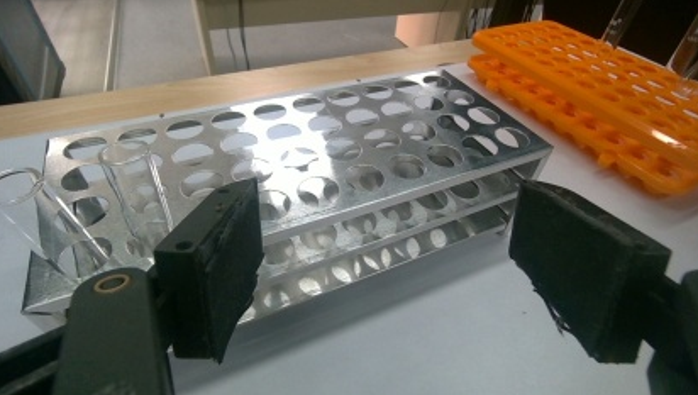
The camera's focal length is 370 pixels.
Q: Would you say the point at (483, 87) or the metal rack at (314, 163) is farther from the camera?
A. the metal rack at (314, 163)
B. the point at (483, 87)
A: B
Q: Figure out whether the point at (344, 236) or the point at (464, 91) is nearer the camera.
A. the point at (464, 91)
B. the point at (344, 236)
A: B
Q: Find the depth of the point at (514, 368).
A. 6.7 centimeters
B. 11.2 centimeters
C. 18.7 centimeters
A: C
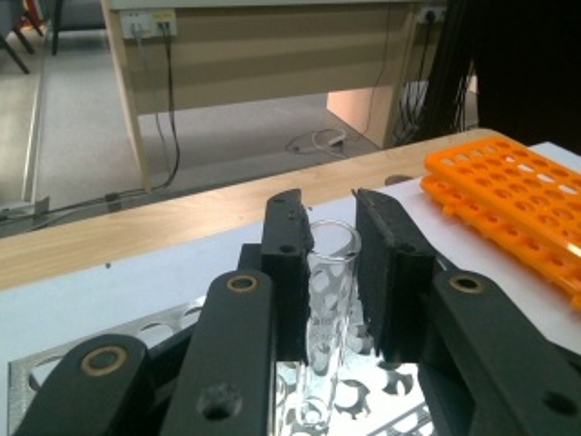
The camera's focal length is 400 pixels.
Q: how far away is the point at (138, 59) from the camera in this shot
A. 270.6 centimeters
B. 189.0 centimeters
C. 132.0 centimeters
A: C
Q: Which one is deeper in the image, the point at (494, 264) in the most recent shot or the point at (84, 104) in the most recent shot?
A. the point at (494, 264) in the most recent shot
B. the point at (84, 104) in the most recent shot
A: B
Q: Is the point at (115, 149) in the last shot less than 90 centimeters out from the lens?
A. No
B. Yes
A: A
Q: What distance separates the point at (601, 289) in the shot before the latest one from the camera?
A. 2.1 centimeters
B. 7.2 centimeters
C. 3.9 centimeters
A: B
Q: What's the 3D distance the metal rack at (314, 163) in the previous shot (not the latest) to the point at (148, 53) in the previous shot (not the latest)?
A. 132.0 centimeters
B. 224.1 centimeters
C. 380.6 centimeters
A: B
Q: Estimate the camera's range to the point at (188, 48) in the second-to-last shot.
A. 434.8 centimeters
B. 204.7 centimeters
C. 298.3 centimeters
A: B
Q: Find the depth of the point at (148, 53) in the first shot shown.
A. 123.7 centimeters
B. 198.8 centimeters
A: B
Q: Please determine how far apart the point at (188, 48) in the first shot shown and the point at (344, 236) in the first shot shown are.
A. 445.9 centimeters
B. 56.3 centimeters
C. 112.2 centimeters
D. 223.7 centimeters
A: D
